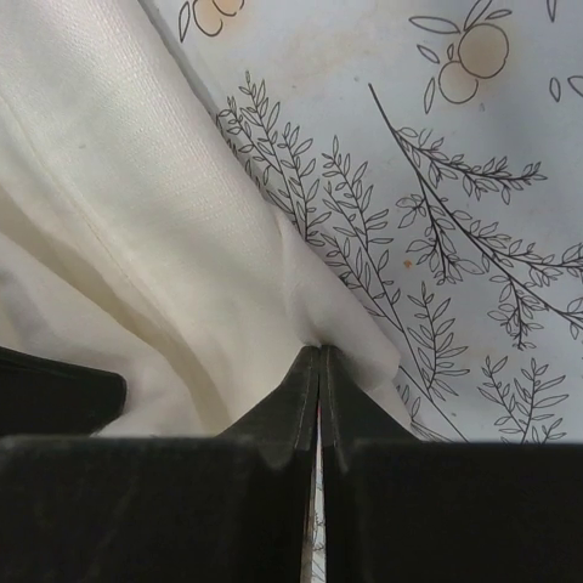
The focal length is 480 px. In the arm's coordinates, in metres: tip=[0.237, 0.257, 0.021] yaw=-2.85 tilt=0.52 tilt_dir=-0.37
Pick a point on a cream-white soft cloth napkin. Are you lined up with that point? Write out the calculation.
Cream-white soft cloth napkin: pixel (107, 239)
Spot straight below the gripper: (332, 342)
Gap right in the image ≈ -0.080 m
Gap up in the image ≈ 0.025 m
Image right, in the arm's axes = (cos(yaw), sin(yaw)) = (cos(-2.85), sin(-2.85)) = (-0.958, -0.287)
Image up, in the arm's axes = (-sin(yaw), cos(yaw)) = (0.287, -0.958)
Move = gap right · image right + gap up · image up = -0.080 · (-0.958, -0.287) + 0.025 · (0.287, -0.958) = (0.084, -0.001) m
Target = tip + move = (0.237, 0.257) + (0.084, -0.001) = (0.321, 0.256) m
Length of the move = √(0.084² + (-0.001)²) = 0.084 m
Lined up (within 0.02 m)? 0.084 ≥ 0.02, so no
